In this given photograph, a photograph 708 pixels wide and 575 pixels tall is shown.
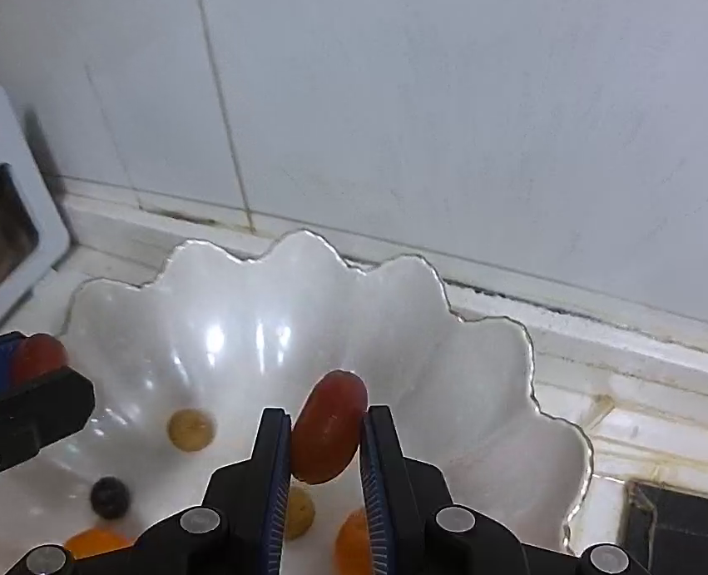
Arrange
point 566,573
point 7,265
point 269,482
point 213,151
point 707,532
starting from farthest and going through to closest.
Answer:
1. point 7,265
2. point 213,151
3. point 707,532
4. point 269,482
5. point 566,573

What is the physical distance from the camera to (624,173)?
7.70 inches

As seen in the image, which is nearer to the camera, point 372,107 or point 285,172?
point 372,107

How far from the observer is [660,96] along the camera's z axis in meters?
0.166

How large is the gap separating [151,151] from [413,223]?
0.592 ft

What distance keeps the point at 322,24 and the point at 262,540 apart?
207mm

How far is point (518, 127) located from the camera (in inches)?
8.07

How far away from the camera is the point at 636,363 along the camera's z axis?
0.796 ft

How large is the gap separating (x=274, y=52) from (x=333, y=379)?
172mm

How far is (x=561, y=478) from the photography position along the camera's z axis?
0.586 ft

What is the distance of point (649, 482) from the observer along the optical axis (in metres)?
0.224

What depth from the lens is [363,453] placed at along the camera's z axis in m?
0.113

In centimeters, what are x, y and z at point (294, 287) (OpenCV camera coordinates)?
(-3.1, 0.0, 27.3)

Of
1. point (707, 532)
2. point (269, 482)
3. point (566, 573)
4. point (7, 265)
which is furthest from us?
point (7, 265)

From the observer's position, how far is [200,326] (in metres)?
0.273

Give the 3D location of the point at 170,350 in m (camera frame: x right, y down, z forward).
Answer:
(-0.101, 0.035, 0.269)

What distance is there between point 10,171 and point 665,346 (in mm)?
451

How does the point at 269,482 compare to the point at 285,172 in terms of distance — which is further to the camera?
the point at 285,172

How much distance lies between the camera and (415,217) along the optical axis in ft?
0.865

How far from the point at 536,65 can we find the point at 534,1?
0.089 feet

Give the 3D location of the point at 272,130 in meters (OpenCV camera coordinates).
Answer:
(-0.043, -0.084, 0.262)

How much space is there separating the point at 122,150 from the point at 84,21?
9.9 centimetres

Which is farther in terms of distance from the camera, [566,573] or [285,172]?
[285,172]
